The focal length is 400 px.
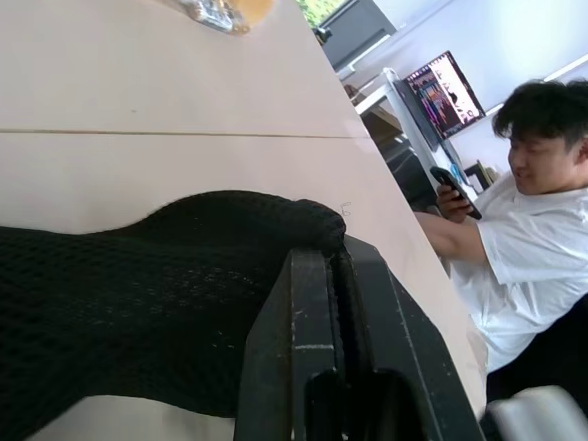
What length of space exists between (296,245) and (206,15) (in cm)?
30.3

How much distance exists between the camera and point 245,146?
0.986ft

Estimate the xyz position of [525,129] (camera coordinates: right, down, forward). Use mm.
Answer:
(528, -208, 891)

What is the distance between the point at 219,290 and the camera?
0.293ft

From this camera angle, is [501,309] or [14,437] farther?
[501,309]

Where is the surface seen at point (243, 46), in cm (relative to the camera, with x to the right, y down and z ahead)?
(-4.9, -16.9, 37.8)

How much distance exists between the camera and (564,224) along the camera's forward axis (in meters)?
0.87

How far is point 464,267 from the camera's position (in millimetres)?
943

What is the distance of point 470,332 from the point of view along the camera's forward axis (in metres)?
0.59

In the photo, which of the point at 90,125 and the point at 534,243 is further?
the point at 534,243

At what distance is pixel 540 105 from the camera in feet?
2.88

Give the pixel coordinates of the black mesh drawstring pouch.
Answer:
[120,318]

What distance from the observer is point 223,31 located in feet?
1.16

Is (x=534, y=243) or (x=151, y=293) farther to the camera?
(x=534, y=243)

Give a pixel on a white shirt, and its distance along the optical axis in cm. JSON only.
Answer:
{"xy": [531, 269], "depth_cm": 88.2}

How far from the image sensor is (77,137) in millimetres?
183

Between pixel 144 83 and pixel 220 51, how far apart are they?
0.12 metres

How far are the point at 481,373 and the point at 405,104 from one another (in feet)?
3.25

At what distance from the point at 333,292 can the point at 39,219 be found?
0.13 metres
